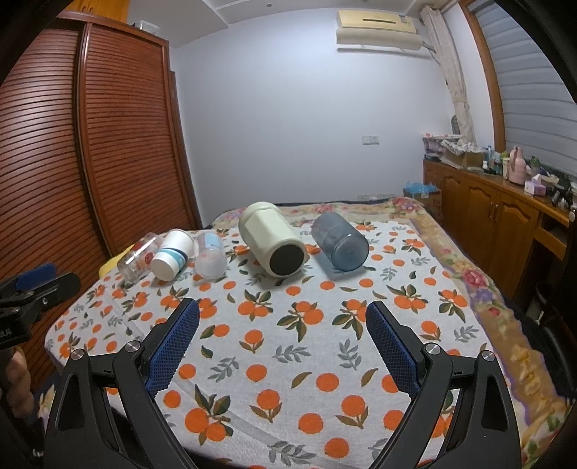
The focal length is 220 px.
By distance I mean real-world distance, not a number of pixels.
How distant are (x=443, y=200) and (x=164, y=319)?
207.7 centimetres

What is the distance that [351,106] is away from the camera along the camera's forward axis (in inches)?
70.65

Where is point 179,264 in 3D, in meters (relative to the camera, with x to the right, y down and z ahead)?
(-0.181, 0.045, 0.358)

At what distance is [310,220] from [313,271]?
3.076ft

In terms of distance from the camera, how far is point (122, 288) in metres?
0.34

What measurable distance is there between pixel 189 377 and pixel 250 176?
223.6 centimetres

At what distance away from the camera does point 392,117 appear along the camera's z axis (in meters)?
1.76

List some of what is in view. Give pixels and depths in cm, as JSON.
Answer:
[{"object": "blue-grey cup", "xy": [339, 240], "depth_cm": 30.7}, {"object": "cream cup", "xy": [274, 244], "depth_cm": 29.9}]

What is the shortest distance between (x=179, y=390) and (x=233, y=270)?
0.742 ft

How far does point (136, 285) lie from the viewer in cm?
34.9

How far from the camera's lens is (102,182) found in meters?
0.69

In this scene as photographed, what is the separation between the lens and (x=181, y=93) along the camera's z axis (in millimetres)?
1919

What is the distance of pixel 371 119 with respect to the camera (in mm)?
1813

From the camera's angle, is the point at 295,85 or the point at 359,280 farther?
the point at 295,85

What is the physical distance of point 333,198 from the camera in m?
2.23

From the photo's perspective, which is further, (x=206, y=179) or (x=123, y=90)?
(x=206, y=179)

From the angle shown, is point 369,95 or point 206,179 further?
point 206,179

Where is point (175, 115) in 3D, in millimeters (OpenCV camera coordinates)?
(-707, -818, 1178)
